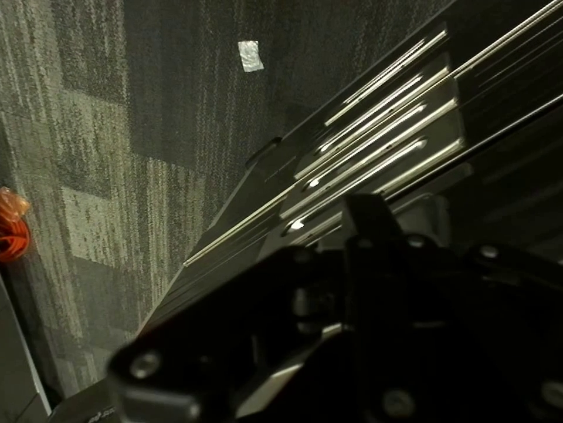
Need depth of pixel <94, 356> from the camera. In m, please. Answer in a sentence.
The distance between the lens and pixel <94, 356> is 2.02 metres.
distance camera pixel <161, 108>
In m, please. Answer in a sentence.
In this image, the depth of pixel <161, 108> is roughly 1.23 metres.
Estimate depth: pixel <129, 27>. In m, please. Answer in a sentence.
Seen from the camera, pixel <129, 27> lies at a depth of 1.14 metres.
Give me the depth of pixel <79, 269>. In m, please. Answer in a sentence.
From the viewpoint of this photo, pixel <79, 269> is 1.73 metres away.
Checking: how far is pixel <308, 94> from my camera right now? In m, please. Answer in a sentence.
The camera is separated from pixel <308, 94> by 1.07 metres.
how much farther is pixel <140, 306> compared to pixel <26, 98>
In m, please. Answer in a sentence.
The range offset of pixel <140, 306> beyond pixel <26, 98> is 0.36 metres.
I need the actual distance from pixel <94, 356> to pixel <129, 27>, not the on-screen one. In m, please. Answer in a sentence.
The distance separating pixel <94, 356> and pixel <129, 27> is roughly 1.51 metres.
